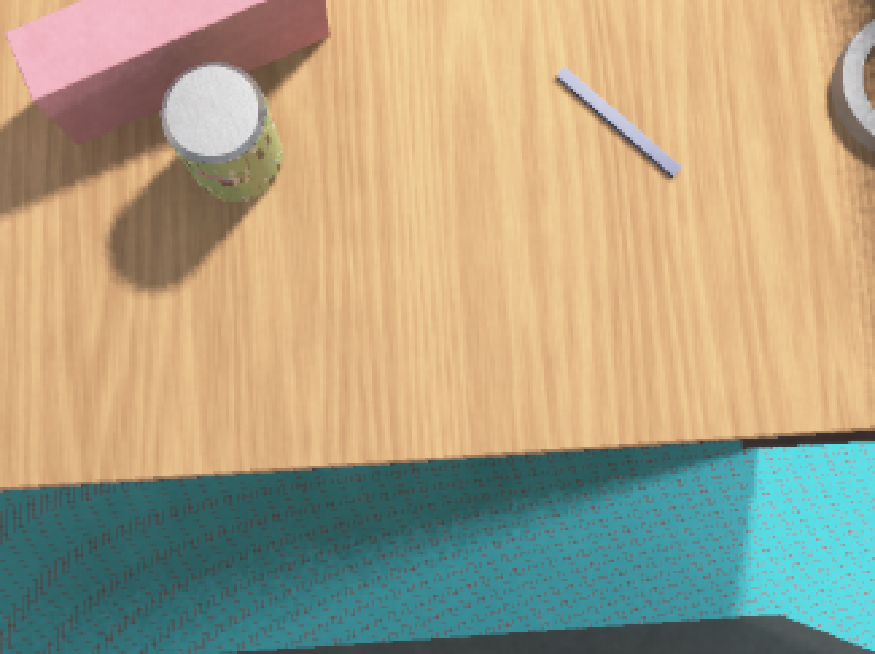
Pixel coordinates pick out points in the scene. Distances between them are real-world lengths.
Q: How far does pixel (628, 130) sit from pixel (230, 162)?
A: approximately 294 millimeters
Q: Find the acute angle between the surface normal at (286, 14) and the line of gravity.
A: approximately 90°
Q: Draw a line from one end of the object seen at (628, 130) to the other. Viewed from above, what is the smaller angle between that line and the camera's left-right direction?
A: approximately 42°
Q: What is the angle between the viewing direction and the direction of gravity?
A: approximately 6°
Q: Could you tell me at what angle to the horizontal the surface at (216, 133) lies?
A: approximately 0°
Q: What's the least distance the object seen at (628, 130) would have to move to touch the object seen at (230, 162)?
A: approximately 204 millimeters
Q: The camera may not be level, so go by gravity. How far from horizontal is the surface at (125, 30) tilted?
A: approximately 0°
